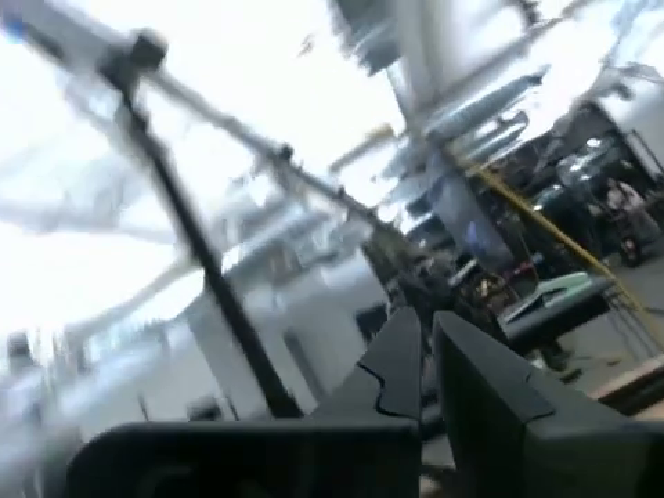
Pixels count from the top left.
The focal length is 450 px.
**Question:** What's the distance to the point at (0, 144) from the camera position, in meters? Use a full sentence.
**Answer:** From the viewpoint of this photo, the point at (0, 144) is 2.53 meters away.

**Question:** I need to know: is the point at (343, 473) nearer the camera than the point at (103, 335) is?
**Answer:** Yes

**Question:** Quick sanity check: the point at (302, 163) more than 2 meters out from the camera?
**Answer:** Yes

